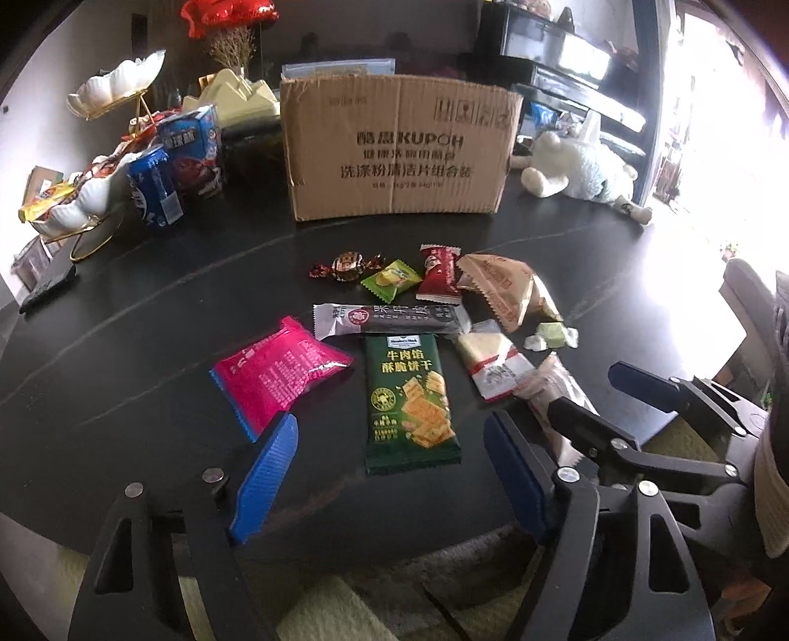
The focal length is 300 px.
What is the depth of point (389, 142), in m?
0.244
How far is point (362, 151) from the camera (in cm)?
24.7
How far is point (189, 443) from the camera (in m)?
0.154
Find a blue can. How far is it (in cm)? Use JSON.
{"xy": [154, 196], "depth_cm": 25.6}
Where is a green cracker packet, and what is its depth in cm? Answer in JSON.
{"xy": [412, 435], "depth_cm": 16.3}
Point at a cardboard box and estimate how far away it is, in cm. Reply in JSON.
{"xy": [368, 143], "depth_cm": 24.1}
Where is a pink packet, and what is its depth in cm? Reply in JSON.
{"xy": [261, 381], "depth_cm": 16.2}
